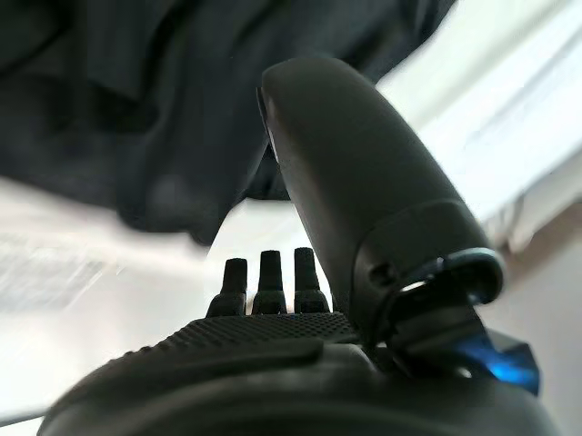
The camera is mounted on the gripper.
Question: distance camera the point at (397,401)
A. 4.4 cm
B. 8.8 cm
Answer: A.

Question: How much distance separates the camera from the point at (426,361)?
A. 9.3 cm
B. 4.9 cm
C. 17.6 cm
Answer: B.

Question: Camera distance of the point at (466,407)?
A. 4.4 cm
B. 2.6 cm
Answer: A.

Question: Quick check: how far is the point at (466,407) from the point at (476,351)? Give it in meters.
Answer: 0.009 m

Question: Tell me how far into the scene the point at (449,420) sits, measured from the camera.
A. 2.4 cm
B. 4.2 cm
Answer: B.

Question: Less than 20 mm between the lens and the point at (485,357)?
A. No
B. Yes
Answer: A.

